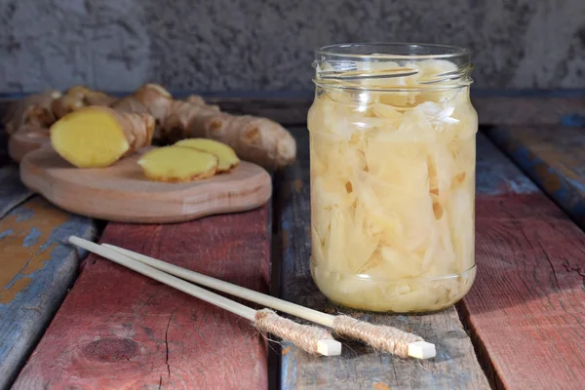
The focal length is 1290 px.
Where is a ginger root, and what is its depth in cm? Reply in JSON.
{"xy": [231, 133], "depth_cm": 89.1}
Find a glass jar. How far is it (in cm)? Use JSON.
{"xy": [392, 176], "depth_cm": 58.7}
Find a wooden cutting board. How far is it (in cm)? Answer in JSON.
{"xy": [141, 191], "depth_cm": 76.3}
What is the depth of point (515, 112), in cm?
103.2
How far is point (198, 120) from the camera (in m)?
0.913
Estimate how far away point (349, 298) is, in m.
0.606
